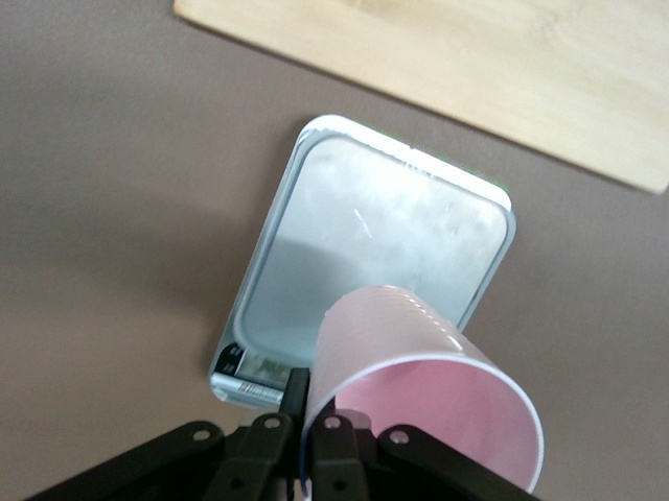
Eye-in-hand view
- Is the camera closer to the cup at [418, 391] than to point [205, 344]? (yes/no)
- Yes.
